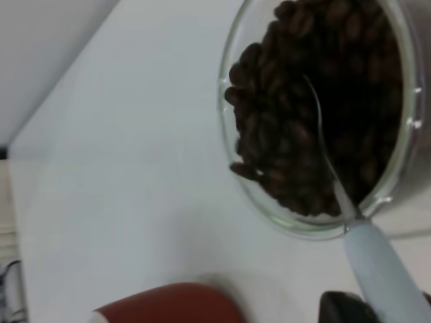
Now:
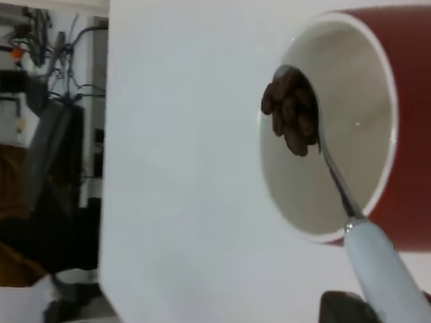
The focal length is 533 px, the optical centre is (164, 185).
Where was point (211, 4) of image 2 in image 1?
[81, 258]
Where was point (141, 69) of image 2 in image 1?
[48, 305]
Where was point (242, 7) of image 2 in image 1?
[97, 261]
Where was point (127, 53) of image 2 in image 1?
[37, 292]
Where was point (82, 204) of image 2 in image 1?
out of view
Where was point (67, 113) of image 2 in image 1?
out of view
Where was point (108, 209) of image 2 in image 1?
out of view
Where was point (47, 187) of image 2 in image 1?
out of view
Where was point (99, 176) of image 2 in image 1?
out of view
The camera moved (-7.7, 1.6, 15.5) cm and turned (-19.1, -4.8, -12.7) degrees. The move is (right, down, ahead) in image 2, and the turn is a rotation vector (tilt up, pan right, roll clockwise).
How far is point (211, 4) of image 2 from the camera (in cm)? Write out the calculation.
Same point in image 1: (81, 258)
Lens distortion: small
Corrected for the turn = (81, 258) rotated by (19.1, 4.8, 12.7) degrees = (131, 65)
Parallax in x = 131 − 211 = -80 px
Pixels from centre = 131 − 164 = -33 px
Depth = (focal length × move right − pixels from centre × move ahead) ÷ parallax = (533 × (-7.7) − (-33) × 15.5) ÷ (-80) = (-4104.1 − (-511.5)) ÷ (-80) = -3592.6 ÷ (-80) = 44.9 cm
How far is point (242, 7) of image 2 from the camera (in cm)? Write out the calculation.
Same point in image 1: (97, 261)
Lens distortion: small
Corrected for the turn = (97, 261) rotated by (19.1, 4.8, 12.7) degrees = (146, 71)
Parallax in x = 146 − 242 = -96 px
Pixels from centre = 146 − 164 = -18 px
Depth = (focal length × move right − pixels from centre × move ahead) ÷ parallax = (533 × (-7.7) − (-18) × 15.5) ÷ (-96) = (-4104.1 − (-279)) ÷ (-96) = -3825.1 ÷ (-96) = 39.8 cm
